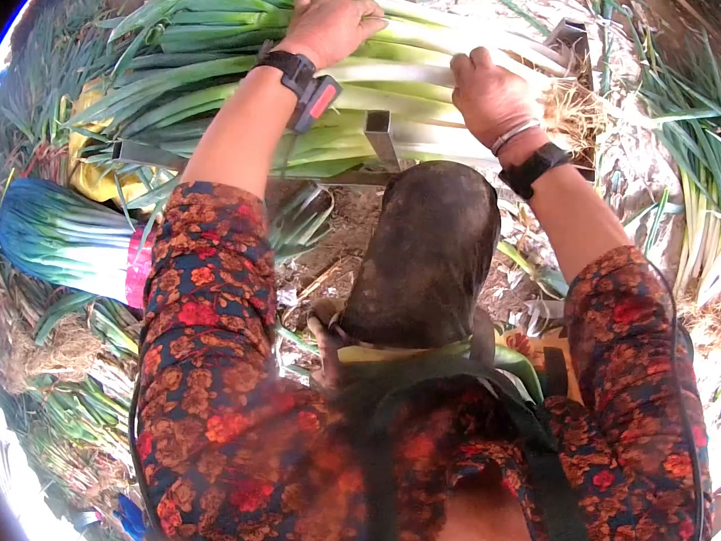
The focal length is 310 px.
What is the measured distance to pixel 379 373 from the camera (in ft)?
0.96

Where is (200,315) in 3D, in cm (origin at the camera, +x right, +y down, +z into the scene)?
(-9.8, 2.7, 17.0)

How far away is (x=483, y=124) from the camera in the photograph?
0.28 meters

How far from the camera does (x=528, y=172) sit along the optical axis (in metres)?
0.25

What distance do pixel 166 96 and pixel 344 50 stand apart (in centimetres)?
29.6

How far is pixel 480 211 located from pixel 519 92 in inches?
5.46

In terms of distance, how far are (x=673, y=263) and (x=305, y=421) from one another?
1.03 m

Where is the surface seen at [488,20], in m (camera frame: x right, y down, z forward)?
(0.307, -0.689, 0.591)

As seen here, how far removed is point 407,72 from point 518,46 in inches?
8.86

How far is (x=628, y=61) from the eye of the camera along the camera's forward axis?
498 millimetres

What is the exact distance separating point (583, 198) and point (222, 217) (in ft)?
0.99

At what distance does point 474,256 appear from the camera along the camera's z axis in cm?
28.4

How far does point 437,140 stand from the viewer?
1.579ft

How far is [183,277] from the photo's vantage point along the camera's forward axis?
0.18 m

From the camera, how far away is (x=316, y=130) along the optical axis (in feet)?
1.23

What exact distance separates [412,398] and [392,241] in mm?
145

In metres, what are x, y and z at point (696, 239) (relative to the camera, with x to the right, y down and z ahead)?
(0.947, -0.091, 0.493)

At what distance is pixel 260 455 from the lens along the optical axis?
13.4 cm
